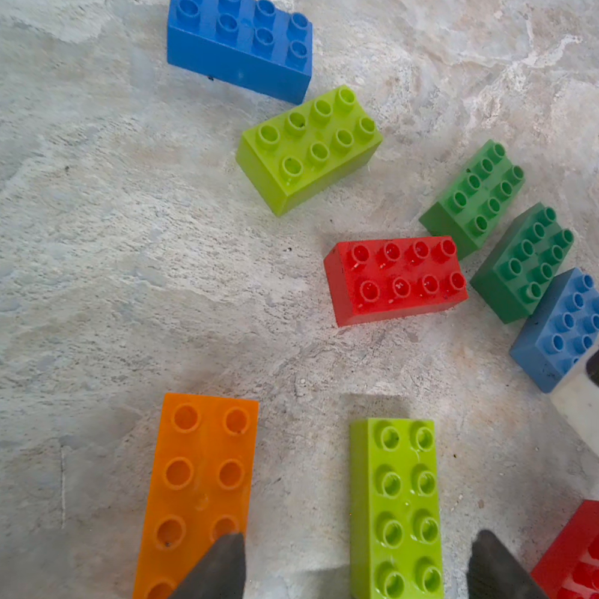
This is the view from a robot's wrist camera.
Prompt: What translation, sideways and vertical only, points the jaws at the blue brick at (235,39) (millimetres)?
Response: 53 mm to the left and 109 mm up

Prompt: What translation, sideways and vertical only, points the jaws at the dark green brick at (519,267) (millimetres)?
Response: 83 mm to the right and 15 mm up

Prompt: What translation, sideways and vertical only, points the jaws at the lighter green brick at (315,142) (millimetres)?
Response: 18 mm to the left and 72 mm up

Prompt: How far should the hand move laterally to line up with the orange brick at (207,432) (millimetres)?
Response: 49 mm to the left

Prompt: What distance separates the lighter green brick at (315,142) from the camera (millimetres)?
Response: about 174 mm

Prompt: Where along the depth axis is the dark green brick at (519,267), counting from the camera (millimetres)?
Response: about 206 mm

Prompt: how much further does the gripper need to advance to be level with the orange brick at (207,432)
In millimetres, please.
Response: about 39 mm

